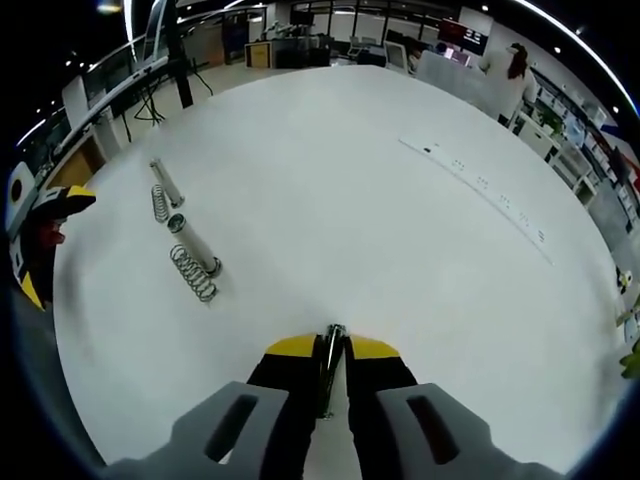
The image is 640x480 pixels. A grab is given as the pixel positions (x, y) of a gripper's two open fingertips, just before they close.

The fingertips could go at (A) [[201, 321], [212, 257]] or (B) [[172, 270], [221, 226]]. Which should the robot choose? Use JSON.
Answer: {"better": "B", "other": "finger_hits_object"}

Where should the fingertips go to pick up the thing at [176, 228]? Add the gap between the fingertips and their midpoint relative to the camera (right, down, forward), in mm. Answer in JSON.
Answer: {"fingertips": [[172, 259], [204, 225]], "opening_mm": 34, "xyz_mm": [-96, -1, 123]}

